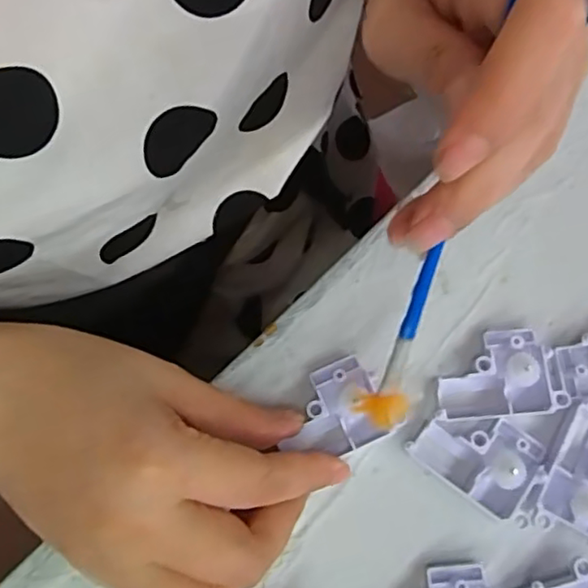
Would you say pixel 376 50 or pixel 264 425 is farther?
pixel 264 425

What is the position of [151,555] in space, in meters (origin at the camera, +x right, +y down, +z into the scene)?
(-0.045, 0.082, 0.196)

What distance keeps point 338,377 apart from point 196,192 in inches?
4.29

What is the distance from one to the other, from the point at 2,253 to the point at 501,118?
0.178m

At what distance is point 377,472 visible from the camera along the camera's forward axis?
0.830ft

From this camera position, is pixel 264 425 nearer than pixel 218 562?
No

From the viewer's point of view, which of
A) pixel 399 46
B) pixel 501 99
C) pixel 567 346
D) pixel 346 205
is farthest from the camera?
pixel 346 205

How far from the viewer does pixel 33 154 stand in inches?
8.45

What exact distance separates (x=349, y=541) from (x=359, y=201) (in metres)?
0.275

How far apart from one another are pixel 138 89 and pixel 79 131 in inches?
0.99

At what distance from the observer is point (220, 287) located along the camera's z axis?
0.400 meters

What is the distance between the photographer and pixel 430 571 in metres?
0.240

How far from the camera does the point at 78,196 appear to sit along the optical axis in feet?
0.742

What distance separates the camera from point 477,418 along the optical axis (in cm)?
25.8

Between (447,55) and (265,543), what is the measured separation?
6.41 inches

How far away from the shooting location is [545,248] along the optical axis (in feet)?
0.928

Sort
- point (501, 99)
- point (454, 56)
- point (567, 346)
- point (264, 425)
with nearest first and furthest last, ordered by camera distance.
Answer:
point (501, 99), point (454, 56), point (264, 425), point (567, 346)

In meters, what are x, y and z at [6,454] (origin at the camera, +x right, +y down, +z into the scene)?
(-0.096, 0.053, 0.208)

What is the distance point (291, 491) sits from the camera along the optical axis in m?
0.218

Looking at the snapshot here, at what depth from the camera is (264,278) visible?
0.420 m

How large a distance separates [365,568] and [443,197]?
154mm

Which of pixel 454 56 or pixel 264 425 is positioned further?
pixel 264 425

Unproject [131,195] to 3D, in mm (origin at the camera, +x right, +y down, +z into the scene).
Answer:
(-61, -37, 235)
